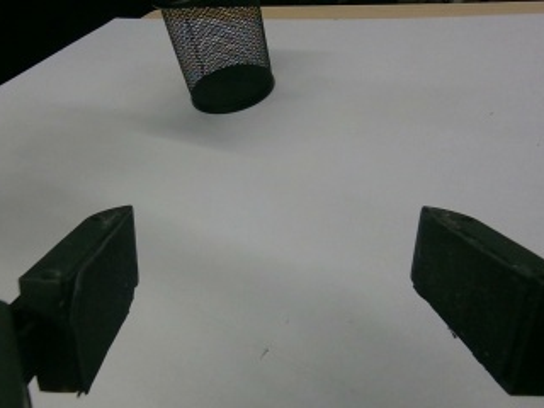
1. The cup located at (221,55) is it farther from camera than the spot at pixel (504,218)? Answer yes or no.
Yes
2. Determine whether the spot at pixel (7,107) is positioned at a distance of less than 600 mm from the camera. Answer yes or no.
Yes
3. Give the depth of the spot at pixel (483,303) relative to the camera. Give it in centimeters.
Approximately 7.7 cm
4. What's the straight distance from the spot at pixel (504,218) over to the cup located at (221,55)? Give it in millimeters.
Approximately 227 mm
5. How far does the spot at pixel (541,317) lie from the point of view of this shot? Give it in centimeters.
Approximately 6.7 cm
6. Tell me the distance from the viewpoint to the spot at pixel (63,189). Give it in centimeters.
Approximately 29.3 cm
